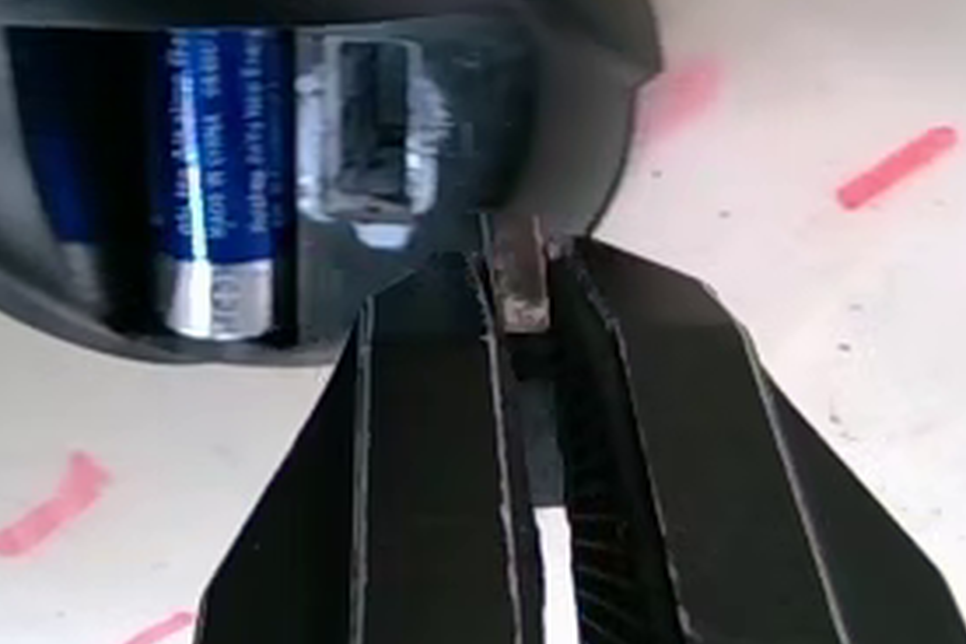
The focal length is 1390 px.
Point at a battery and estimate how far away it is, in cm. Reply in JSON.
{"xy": [222, 75], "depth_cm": 11.0}
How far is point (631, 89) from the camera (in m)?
0.117
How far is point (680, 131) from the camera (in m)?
0.134
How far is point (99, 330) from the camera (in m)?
0.122
